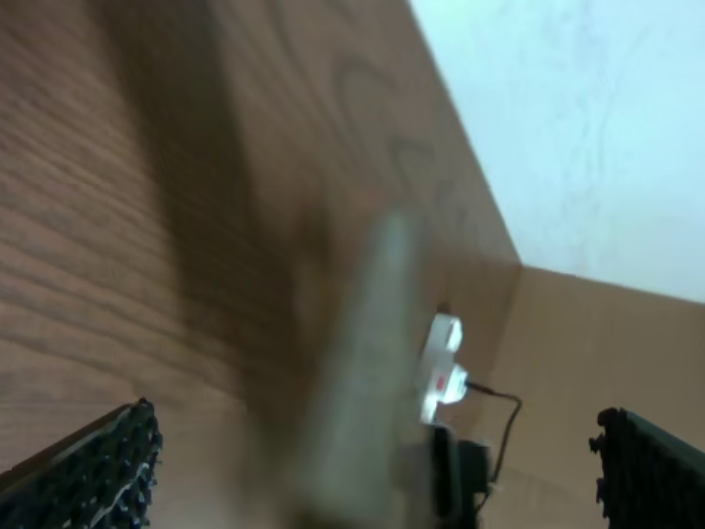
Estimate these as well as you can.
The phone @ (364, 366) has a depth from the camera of 49.4 cm.
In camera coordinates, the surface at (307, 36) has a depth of 30.9 cm.
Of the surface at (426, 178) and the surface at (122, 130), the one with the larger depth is the surface at (426, 178).
